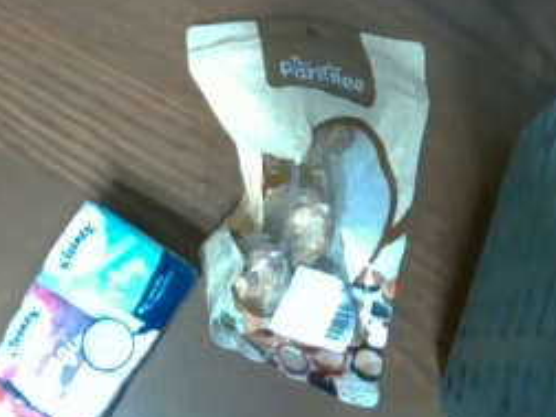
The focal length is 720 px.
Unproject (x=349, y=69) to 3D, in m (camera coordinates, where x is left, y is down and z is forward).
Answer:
(-0.041, -0.084, 0.435)

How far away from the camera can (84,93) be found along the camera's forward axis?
1.462ft

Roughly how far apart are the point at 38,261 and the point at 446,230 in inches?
9.88

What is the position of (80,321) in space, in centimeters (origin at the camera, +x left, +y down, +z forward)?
(10.3, 5.8, 36.7)

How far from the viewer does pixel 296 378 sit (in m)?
0.435

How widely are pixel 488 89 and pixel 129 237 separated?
0.254 m

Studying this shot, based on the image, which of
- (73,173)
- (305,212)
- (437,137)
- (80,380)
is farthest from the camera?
(437,137)

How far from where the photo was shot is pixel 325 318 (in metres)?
0.418

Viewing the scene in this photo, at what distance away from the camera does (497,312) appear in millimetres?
363

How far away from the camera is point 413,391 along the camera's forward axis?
44.4cm

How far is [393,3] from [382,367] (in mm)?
233

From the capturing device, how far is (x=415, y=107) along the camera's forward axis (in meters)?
0.456

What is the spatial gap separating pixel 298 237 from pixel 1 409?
0.593ft

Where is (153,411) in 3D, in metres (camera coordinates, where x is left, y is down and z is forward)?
(0.074, 0.118, 0.422)

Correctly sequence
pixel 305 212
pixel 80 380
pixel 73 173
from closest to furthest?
1. pixel 80 380
2. pixel 305 212
3. pixel 73 173

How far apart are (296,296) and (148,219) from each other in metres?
0.102

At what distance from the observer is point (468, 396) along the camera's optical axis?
375 millimetres

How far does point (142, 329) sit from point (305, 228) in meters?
0.105

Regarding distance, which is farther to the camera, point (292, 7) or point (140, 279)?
point (292, 7)

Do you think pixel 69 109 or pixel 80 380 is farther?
pixel 69 109

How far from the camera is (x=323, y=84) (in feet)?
1.371

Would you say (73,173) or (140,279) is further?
(73,173)

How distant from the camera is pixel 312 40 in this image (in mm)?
446
